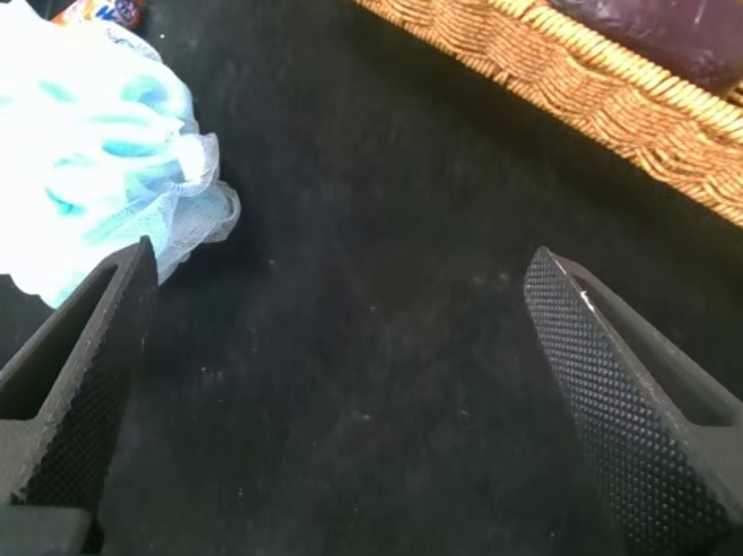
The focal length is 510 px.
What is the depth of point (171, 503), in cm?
28.9
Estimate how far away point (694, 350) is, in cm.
23.0
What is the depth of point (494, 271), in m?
0.25
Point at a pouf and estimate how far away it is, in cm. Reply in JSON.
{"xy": [38, 140], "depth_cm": 20.2}
